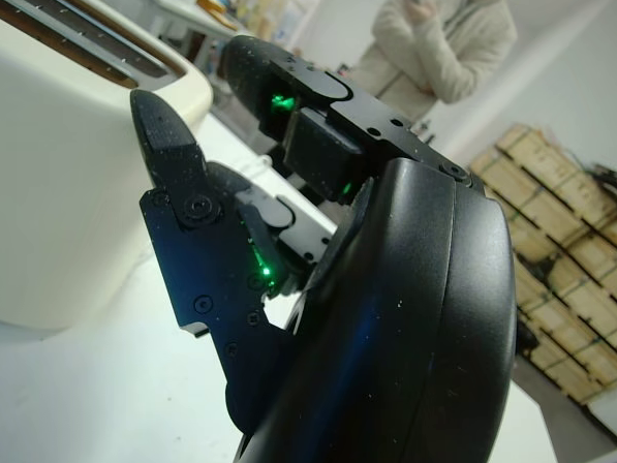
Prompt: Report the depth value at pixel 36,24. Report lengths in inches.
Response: The depth is 5.3 inches.

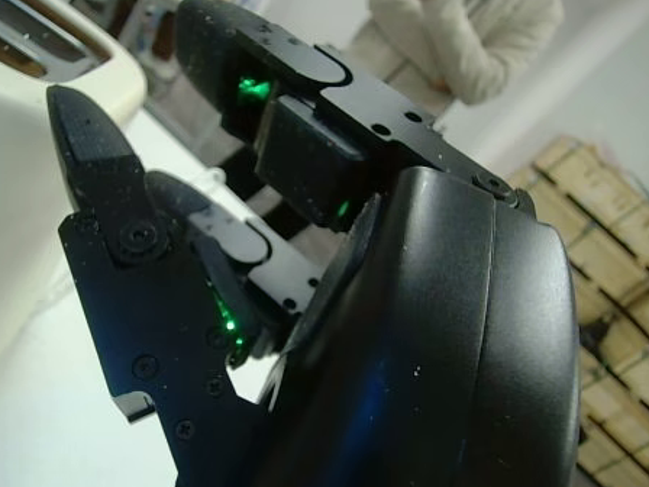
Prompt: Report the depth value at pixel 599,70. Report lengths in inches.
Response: The depth is 106.1 inches.

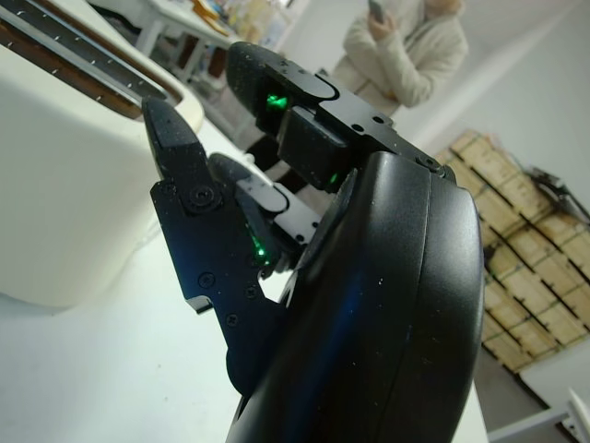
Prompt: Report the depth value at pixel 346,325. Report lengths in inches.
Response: The depth is 2.0 inches.

